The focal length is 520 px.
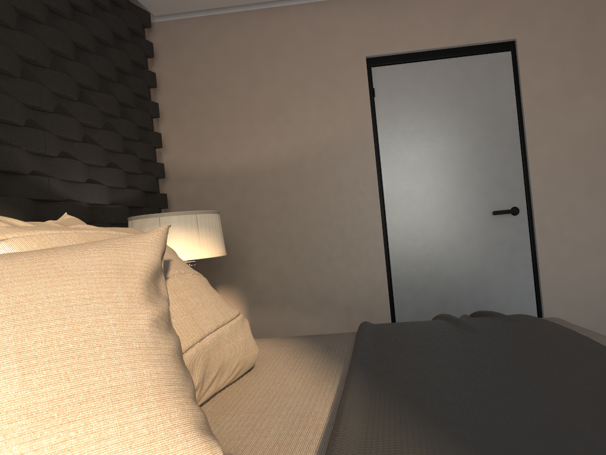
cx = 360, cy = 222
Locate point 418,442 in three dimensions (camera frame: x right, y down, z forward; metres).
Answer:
(0.08, 0.32, 0.75)

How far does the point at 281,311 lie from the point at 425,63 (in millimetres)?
1942

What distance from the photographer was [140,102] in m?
3.25

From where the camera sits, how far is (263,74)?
3.54 m

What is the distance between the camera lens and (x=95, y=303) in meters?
0.70

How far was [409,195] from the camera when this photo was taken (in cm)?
352

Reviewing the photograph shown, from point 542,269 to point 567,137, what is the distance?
88 cm

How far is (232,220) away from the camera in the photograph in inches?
140

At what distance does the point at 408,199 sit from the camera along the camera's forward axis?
11.6 feet

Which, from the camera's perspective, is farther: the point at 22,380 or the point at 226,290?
the point at 226,290

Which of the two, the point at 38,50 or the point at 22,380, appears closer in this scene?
the point at 22,380

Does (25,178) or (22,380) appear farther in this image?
(25,178)

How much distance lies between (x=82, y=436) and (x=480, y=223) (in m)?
3.12

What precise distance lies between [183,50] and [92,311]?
329cm

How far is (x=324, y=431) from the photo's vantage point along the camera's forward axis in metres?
0.88

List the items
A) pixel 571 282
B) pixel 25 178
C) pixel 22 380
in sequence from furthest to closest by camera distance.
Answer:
pixel 571 282, pixel 25 178, pixel 22 380

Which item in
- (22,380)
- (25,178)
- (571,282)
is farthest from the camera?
(571,282)

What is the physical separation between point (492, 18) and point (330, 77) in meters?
1.14

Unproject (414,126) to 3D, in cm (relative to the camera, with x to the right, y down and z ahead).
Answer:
(37, -65, 352)

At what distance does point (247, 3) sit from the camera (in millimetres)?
3455

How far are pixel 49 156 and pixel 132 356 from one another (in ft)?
6.56

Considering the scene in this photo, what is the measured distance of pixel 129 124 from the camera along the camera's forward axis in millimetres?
3010

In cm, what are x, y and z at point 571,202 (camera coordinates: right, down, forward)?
(138, -13, 340)
